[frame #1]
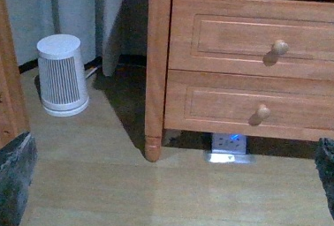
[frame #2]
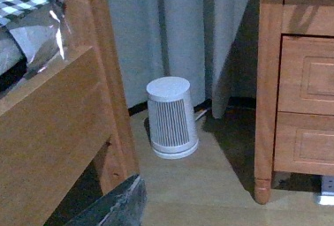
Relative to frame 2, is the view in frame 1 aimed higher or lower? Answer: lower
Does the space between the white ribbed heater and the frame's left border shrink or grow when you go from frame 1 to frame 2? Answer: grow
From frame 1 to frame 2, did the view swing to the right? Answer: no
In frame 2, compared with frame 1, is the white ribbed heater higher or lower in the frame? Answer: lower
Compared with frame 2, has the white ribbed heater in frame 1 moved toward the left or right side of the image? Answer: left
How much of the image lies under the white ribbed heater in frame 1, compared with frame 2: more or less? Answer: more
